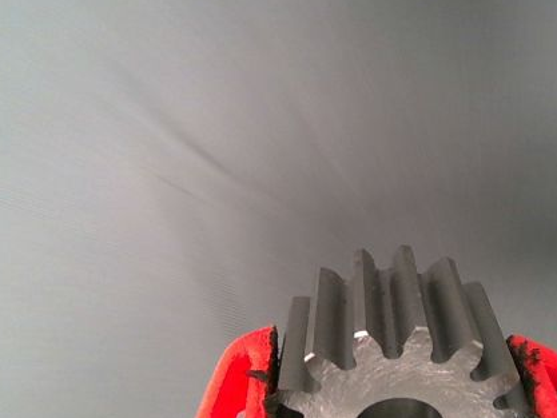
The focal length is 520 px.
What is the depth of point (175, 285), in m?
0.173
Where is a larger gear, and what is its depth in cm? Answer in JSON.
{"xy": [401, 374], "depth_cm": 7.6}
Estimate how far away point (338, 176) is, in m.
0.153
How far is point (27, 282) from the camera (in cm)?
17.8
